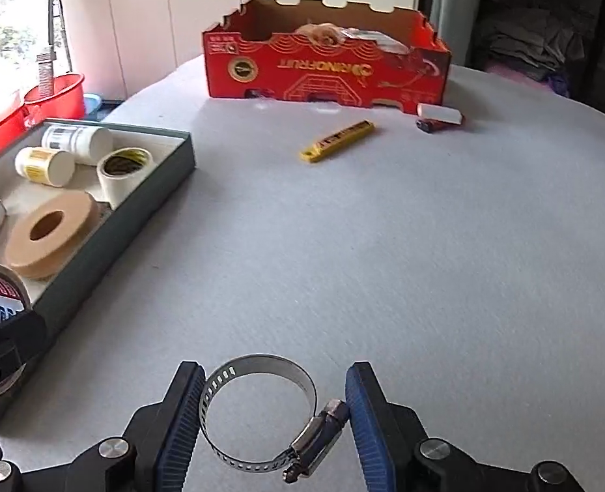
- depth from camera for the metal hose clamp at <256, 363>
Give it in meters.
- About 0.134 m
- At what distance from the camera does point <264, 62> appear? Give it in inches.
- About 17.3 in
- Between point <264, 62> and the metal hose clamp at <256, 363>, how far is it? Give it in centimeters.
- About 40.0 cm
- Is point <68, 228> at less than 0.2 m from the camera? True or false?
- False
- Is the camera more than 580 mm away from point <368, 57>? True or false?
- False
